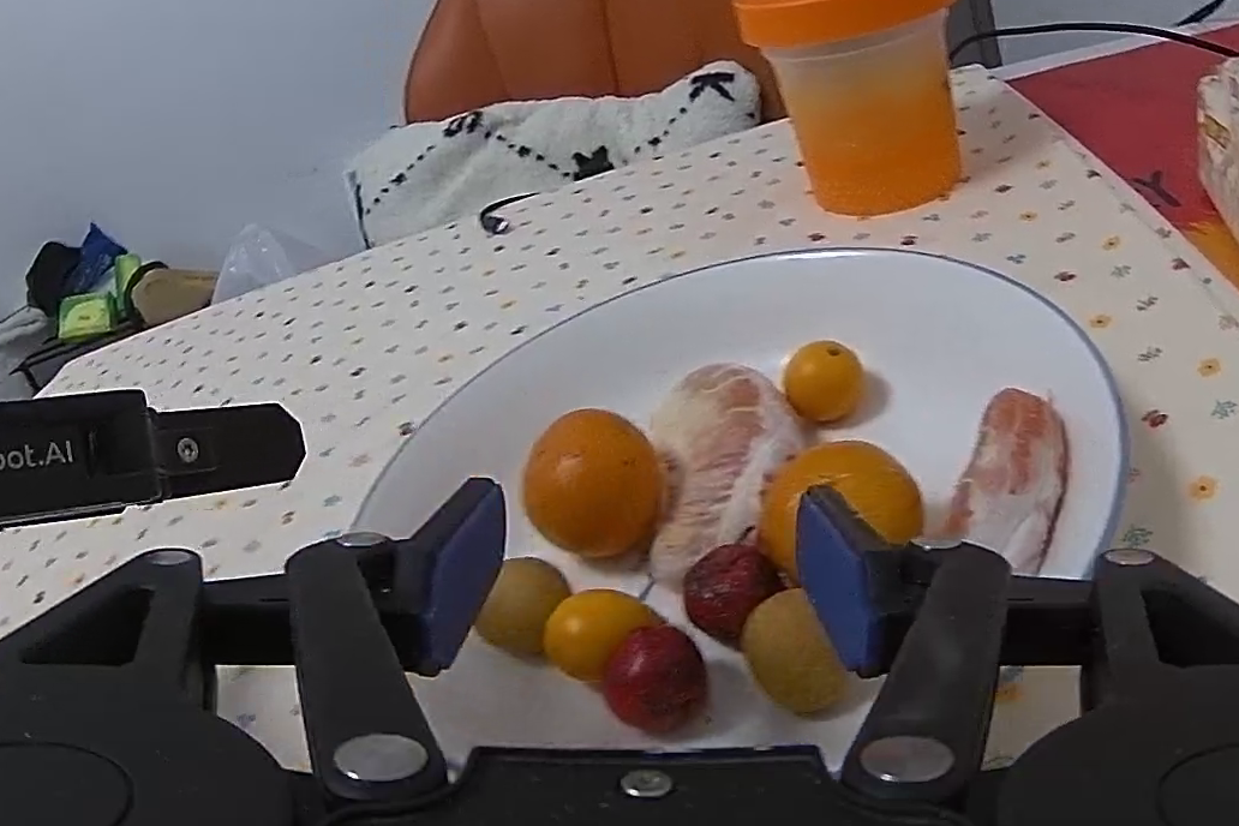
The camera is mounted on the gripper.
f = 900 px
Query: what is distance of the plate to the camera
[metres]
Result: Roughly 0.259m from the viewpoint.
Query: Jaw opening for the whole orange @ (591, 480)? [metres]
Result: roughly 0.038m
